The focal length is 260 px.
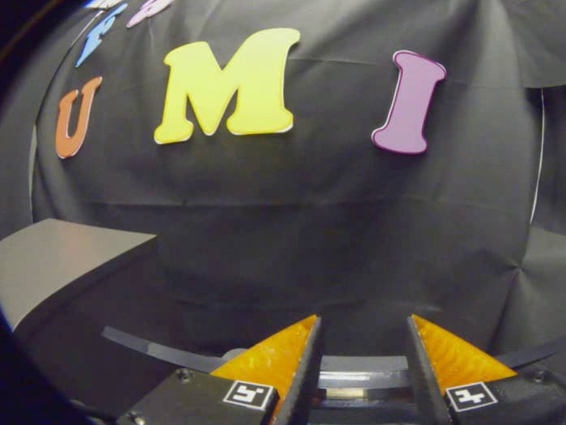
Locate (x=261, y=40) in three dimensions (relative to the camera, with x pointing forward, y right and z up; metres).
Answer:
(0.501, -0.100, 0.469)

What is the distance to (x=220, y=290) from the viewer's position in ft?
2.32

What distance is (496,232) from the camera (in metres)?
0.44

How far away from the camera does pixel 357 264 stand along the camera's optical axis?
2.063 feet

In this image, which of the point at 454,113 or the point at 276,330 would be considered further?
the point at 276,330

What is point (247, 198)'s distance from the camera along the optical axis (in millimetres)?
620

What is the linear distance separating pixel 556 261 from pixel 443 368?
1.843 ft

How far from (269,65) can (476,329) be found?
0.93 metres

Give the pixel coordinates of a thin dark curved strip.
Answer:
[153,349]

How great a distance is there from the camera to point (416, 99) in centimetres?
48.7

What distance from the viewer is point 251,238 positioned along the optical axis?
649mm

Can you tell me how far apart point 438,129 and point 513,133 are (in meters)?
0.18

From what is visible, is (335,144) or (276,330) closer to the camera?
(335,144)

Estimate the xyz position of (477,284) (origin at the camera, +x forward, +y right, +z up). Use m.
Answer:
(0.489, 0.466, -0.212)

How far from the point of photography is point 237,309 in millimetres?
720

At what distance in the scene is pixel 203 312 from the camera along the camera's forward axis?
0.75m

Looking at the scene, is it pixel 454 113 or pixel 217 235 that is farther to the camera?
pixel 217 235

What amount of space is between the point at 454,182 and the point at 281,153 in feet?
1.35
